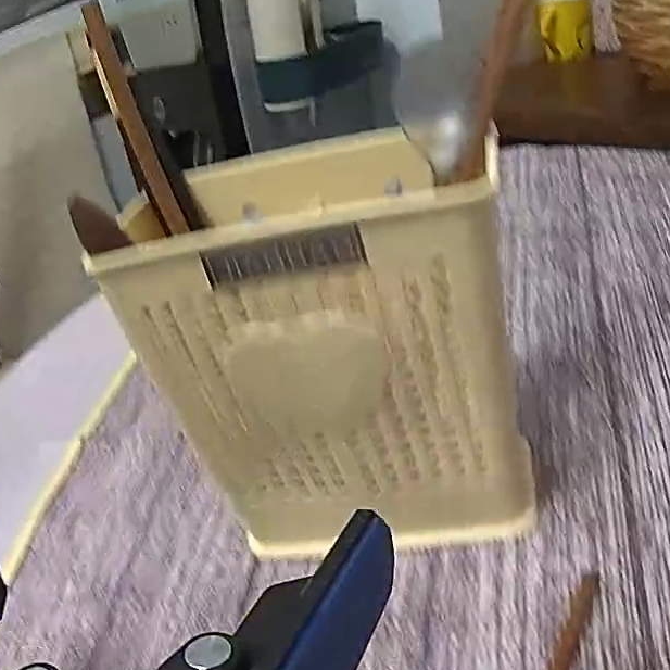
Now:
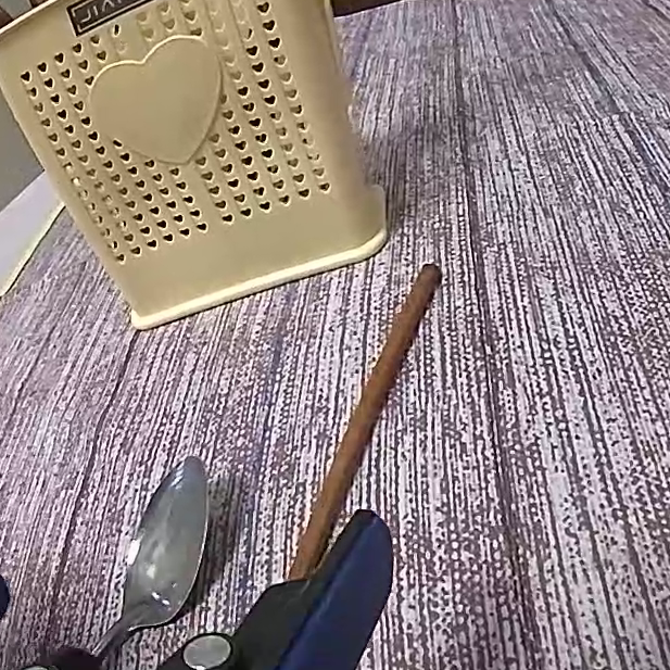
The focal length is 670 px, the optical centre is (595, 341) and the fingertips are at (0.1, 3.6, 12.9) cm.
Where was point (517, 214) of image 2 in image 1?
out of view
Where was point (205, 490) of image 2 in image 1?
out of view
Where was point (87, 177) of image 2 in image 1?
[218, 427]
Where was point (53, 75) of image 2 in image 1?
[181, 320]
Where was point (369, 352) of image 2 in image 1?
[530, 666]
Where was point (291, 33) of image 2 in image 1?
[478, 336]
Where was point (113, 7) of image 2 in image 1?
[259, 267]
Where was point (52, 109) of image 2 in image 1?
[179, 355]
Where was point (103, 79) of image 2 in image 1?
[246, 346]
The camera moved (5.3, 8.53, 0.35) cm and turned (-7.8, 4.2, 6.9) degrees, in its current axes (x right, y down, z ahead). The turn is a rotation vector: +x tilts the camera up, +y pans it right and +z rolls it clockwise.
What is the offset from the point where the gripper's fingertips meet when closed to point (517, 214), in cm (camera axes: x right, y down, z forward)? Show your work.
In image 1: out of view, so can't triangulate
Estimated depth ≈ 28.4 cm
Right of the camera = (x - centre x) · depth / focal length = (517 - 595) · 28.4 / 670 = -3.3 cm
Down from the camera = (y - centre y) · depth / focal length = (214 - 341) · 28.4 / 670 = -5.4 cm
From the fingertips = (right, down, depth) - fingertips = (-3.3, -5.4, 28.4) - (0.1, 3.6, 12.9) = (-3.4, -9.0, 15.5) cm
Would closing now pinch that exact spot? no
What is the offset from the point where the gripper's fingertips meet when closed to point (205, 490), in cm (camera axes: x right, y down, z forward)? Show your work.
In image 1: out of view, so can't triangulate
Estimated depth ≈ 17.4 cm
Right of the camera ≈ -11.8 cm
Down from the camera ≈ 4.5 cm
From the fingertips = (right, down, depth) - fingertips = (-11.8, 4.5, 17.4) - (0.1, 3.6, 12.9) = (-11.9, 0.9, 4.5) cm
Would closing now pinch that exact spot? no
